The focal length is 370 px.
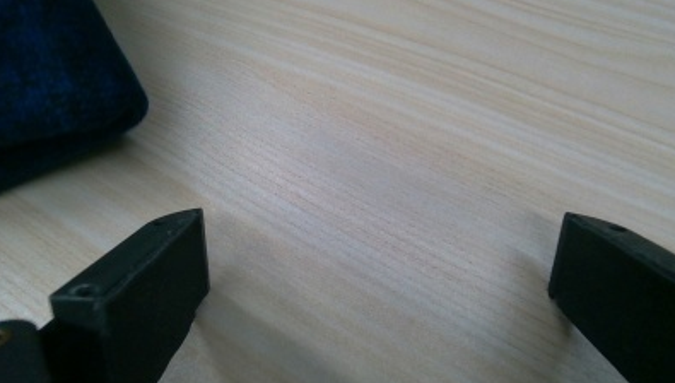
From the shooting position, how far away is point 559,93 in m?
0.130

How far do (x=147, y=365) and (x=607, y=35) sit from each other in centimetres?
18.3

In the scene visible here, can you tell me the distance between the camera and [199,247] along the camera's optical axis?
7.9 cm

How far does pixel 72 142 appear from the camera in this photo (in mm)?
116

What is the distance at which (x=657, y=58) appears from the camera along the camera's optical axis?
0.447 feet

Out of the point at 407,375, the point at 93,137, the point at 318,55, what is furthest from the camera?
the point at 318,55

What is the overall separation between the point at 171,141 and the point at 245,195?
0.033 meters

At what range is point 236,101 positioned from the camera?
5.11 inches

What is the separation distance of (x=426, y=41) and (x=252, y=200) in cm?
9.0

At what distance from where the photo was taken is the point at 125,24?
0.149 m

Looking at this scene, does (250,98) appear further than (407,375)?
Yes

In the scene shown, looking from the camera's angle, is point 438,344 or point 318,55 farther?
point 318,55

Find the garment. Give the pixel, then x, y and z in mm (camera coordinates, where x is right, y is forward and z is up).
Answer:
(38, 76), at (-86, 108, 33)

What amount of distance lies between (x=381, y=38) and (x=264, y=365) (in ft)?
0.394

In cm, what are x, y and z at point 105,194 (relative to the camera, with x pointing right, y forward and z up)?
(-7.1, 11.4, -0.1)

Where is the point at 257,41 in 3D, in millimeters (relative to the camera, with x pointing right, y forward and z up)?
(-31, 144, 58)

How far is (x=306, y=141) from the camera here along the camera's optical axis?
0.401 feet

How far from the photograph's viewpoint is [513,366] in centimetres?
9.0
